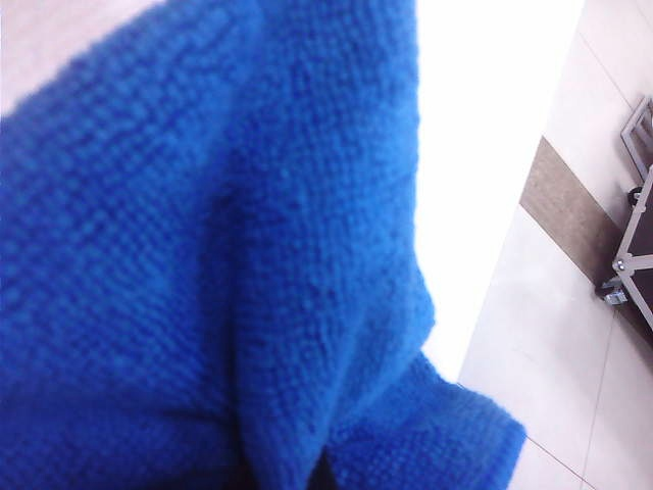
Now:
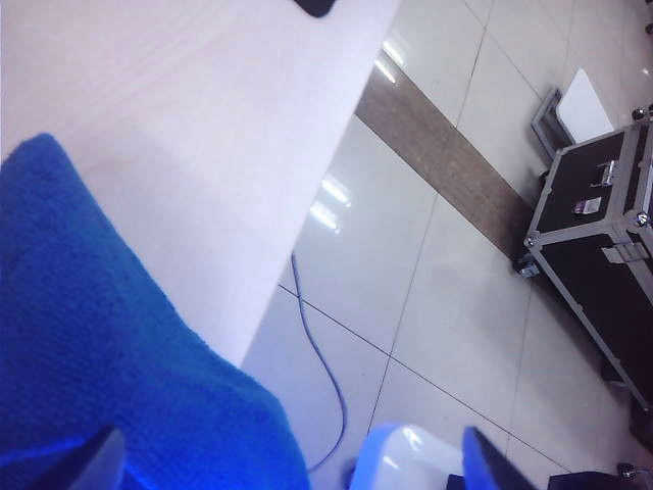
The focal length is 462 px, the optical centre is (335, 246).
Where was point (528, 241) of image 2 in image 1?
[617, 264]
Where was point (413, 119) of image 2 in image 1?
hidden
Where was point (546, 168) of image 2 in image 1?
[636, 185]
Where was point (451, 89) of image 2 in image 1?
hidden
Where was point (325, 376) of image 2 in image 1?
hidden
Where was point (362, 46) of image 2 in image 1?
out of view
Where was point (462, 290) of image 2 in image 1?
[539, 314]
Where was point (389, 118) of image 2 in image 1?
hidden
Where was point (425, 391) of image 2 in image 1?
hidden
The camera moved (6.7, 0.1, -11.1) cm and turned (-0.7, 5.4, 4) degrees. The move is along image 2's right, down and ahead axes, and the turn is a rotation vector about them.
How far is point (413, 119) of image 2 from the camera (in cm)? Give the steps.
Same point in image 1: hidden, so can't triangulate
Depth by eye ≈ 166.0 cm
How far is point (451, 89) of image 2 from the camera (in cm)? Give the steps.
Same point in image 1: hidden, so can't triangulate
Depth by eye ≈ 184.5 cm
